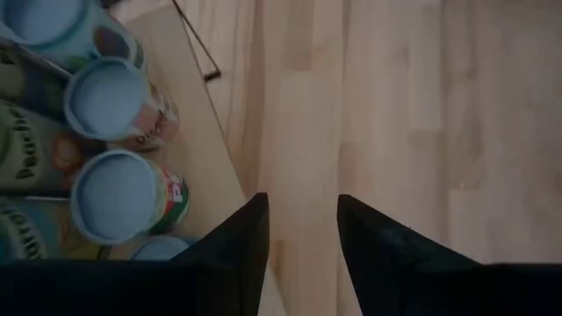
- What is the range offset of the surface at x=377, y=46 behind the surface at x=60, y=37? Report lengths in cm.
- 22.1 centimetres.
- What depth would a depth sensor at the camera report for the surface at x=294, y=143? Report lengths in cm.
- 39.9 centimetres.
- Find the distance between the surface at x=212, y=39 and the camera. Report lengths in cm.
- 44.8 centimetres.
- Compute the depth of the surface at x=294, y=120 in camera coordinates. Report lengths in cm.
- 40.6 centimetres.
- Guess how far the surface at x=356, y=110 is from the lens. Report lengths in cm.
- 40.1 centimetres.
- I'd like the distance from the camera to the surface at x=302, y=46. Report lengths in cm.
- 43.0 centimetres.
